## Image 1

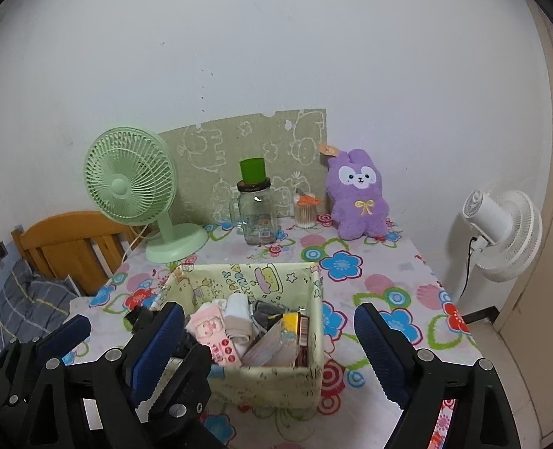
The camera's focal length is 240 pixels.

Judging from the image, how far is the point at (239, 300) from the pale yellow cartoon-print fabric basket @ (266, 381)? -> About 13.3 cm.
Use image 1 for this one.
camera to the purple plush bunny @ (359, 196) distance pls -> About 49.9 cm.
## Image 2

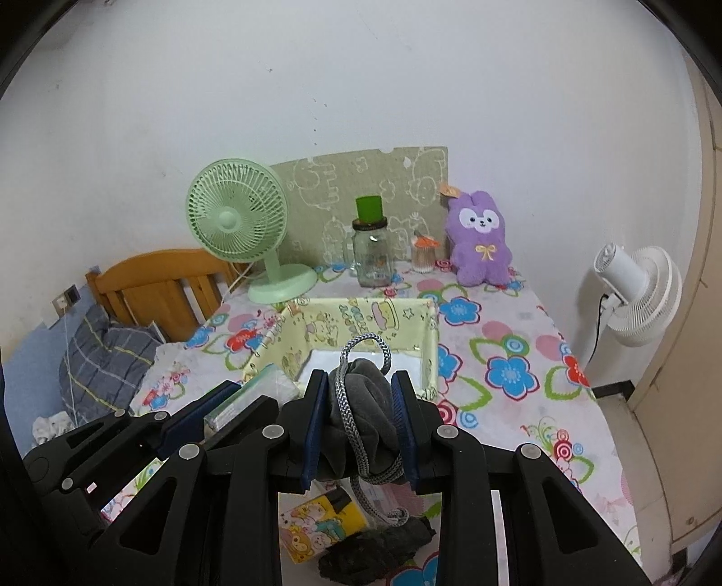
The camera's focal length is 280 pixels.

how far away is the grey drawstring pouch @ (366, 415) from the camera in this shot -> About 10.5 cm.
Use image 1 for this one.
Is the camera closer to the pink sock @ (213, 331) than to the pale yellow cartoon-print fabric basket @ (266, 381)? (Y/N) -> N.
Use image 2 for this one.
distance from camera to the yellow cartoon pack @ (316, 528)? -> About 17.2 cm.
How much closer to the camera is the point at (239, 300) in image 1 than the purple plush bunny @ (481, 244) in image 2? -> 22.7 cm.
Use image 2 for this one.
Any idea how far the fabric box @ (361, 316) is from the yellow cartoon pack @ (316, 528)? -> About 26.3 cm.
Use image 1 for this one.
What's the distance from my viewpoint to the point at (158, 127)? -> About 55.0 cm.
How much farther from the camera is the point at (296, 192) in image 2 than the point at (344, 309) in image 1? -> 29.9 cm.
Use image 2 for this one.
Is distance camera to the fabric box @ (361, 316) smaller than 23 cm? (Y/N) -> N.
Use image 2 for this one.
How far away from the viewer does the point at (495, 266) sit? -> About 52.0 cm.
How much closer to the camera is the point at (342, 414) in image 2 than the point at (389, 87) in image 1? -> 39.3 cm.
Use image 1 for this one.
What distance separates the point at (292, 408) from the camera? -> About 20.8 cm.
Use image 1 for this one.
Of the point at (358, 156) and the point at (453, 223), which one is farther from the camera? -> The point at (453, 223).
